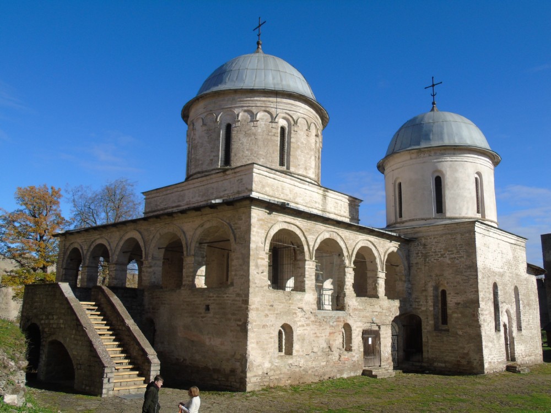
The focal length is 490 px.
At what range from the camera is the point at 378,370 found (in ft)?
49.8

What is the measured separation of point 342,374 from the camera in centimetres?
1460

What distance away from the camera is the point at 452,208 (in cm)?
1881

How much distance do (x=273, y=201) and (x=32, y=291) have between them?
25.6ft

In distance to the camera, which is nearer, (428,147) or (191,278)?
(191,278)

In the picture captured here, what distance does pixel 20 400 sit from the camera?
380 inches

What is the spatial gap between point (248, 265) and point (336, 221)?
3718mm

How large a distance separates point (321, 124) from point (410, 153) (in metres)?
3.75

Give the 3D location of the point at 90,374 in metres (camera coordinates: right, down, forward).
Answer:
(-4.42, 4.01, 11.74)

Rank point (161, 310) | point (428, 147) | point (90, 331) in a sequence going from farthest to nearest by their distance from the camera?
point (428, 147)
point (161, 310)
point (90, 331)

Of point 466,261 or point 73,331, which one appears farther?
point 466,261

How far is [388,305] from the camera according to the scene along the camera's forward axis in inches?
666

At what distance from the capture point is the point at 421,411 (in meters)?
10.4

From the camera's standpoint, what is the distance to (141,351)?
40.4 feet

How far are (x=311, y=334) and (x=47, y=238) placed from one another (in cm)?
1568

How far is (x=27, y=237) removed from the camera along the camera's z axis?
2327 cm

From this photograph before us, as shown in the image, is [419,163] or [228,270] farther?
[419,163]

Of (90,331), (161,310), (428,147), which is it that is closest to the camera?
(90,331)

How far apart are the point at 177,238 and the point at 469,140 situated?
1183 centimetres

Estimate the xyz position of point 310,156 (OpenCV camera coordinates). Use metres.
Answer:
(1.28, -1.83, 18.08)

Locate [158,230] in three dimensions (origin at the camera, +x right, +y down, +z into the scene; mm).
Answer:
(-3594, 739, 15203)

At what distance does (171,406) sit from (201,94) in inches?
441

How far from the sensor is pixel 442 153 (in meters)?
19.2
